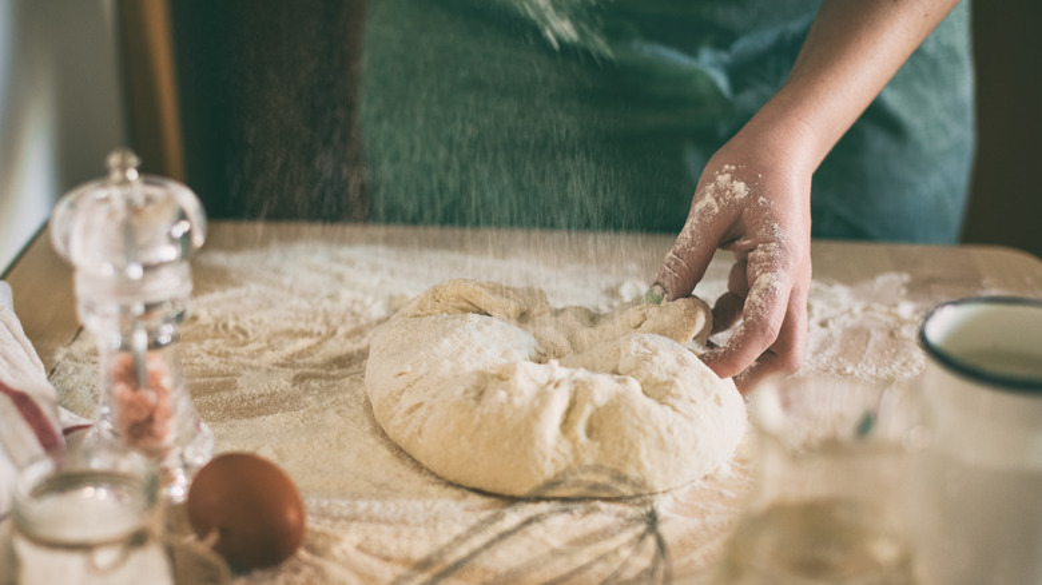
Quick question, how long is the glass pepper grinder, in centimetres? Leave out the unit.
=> 16.0
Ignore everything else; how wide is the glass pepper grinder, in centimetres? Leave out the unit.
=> 5.0
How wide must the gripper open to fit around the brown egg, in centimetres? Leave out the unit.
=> 4.5
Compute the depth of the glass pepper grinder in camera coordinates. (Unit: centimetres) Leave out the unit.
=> 62.4
